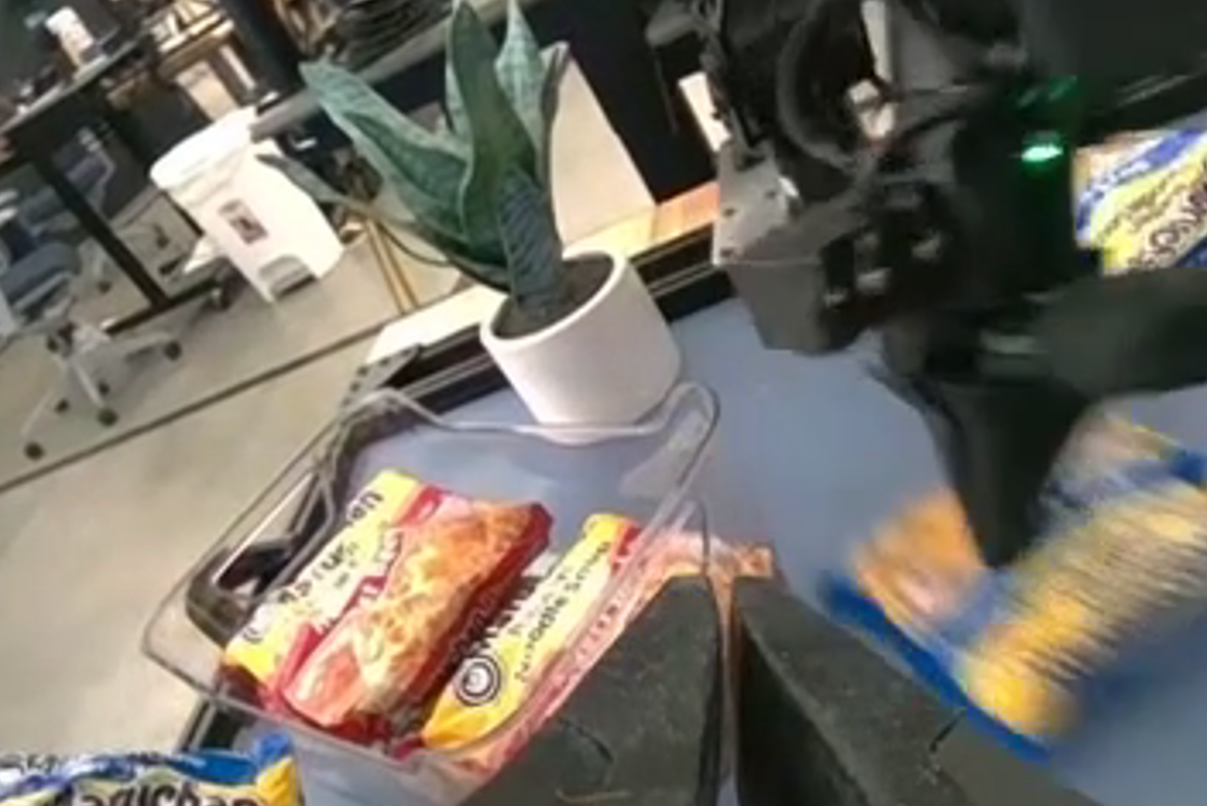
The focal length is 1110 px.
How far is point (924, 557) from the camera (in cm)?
42.3
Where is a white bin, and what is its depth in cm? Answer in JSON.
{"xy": [262, 224], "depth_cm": 387.7}
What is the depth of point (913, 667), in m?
0.401
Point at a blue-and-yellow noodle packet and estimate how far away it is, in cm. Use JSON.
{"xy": [204, 800], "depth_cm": 37.9}
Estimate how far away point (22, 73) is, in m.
3.952
